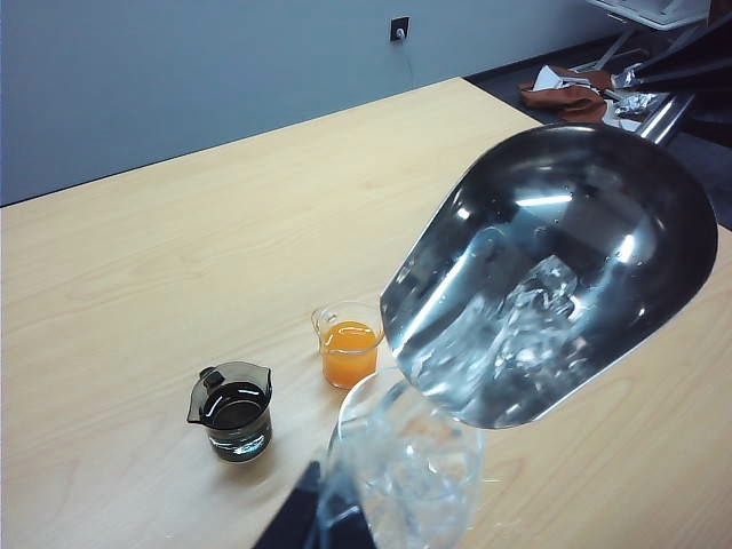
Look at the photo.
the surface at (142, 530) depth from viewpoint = 379 mm
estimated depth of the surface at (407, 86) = 2463 mm
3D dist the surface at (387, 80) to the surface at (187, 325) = 2087 mm
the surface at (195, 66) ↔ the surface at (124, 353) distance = 1555 mm
